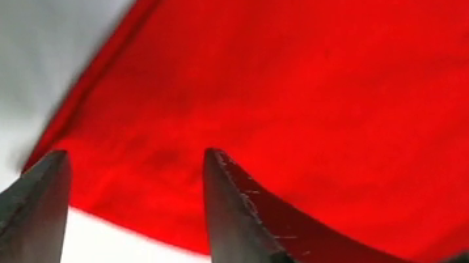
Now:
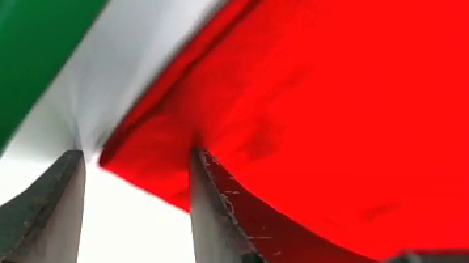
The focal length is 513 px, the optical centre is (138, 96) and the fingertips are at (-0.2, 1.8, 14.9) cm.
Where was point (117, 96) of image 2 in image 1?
[26, 123]
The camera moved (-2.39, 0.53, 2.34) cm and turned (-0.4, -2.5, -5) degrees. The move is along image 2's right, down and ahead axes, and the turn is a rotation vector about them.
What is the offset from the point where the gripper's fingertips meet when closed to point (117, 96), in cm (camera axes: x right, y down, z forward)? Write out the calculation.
In image 1: (26, 123)
Lens distortion: small
Corrected for the turn = (26, 123) rotated by (0.4, 2.5, 5) degrees = (47, 110)
Disparity in x = 47 − 117 = -70 px
Pixels from centre = 47 − 138 = -91 px
Depth = (focal length × move right − pixels from centre × move ahead) / disparity = (513 × (-2.39) − (-91) × 2.34) / (-70) = (-1226.07 − (-212.94)) / (-70) = -1013.13 / (-70) = 14.5 cm
Right of the camera = (x − centre x) × depth / focal length = (117 − 138) × 14.5 / 513 = -0.6 cm
Down from the camera = (y − centre y) × depth / focal length = (96 − 96) × 14.5 / 513 = 0.0 cm
Offset = (right, down, depth) − fingertips = (-0.6, 0.0, 14.5) − (-0.2, 1.8, 14.9) = (-0.4, -1.8, -0.4) cm
Between the fingers? maybe
